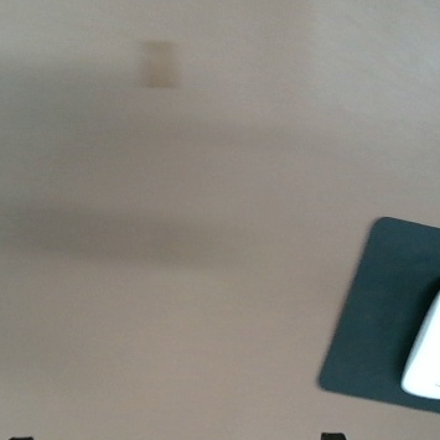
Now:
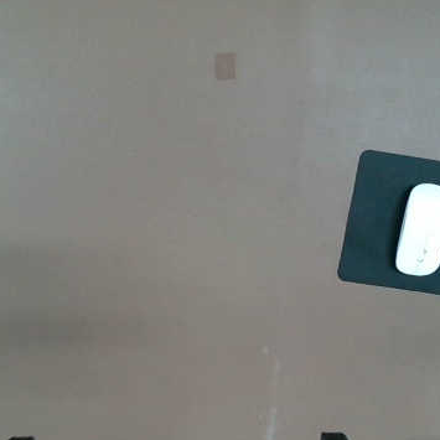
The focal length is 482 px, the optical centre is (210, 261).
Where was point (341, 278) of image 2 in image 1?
[321, 387]
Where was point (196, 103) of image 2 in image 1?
[112, 124]
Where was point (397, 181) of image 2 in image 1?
[424, 267]
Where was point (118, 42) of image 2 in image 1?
out of view
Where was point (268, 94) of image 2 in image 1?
[231, 118]
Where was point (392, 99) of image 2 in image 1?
[438, 141]
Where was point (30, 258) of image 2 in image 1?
out of view
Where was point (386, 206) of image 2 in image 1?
[401, 300]
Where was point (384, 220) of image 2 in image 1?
[396, 318]
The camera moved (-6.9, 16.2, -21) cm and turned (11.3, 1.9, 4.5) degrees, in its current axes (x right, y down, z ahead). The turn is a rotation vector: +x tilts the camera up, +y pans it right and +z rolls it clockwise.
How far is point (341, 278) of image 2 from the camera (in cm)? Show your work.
Match in image 1: (321, 387)
Lens distortion: small
Corrected for the turn = (321, 387) rotated by (-11.3, -1.9, -4.5) degrees = (326, 485)
Parallax in y = 485 - 278 = 207 px
Pixels from centre = 485 - 261 = 224 px
Depth = (focal length · move down - pixels from centre · move ahead) / parallax = (482 · 16.2 - 224 · (-21)) / 207 = (7808.4 - (-4704)) / 207 = 12512.4 / 207 = 60.4 cm
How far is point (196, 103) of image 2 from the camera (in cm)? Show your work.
Match in image 1: (112, 124)
Lens distortion: small
Corrected for the turn = (112, 124) rotated by (-11.3, -1.9, -4.5) degrees = (92, 230)
Parallax in y = 230 - 103 = 127 px
Pixels from centre = 230 - 261 = -31 px
Depth = (focal length · move down - pixels from centre · move ahead) / parallax = (482 · 16.2 - (-31) · (-21)) / 127 = (7808.4 - 651) / 127 = 7157.4 / 127 = 56.4 cm
